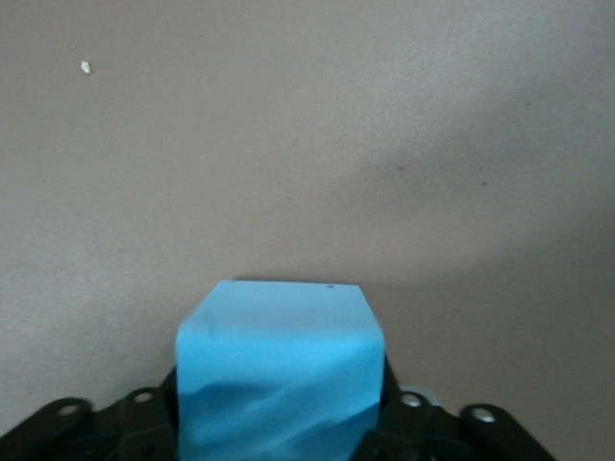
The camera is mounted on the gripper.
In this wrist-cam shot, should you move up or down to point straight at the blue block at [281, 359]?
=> Up
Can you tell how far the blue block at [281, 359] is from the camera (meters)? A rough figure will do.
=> ~0.11 m
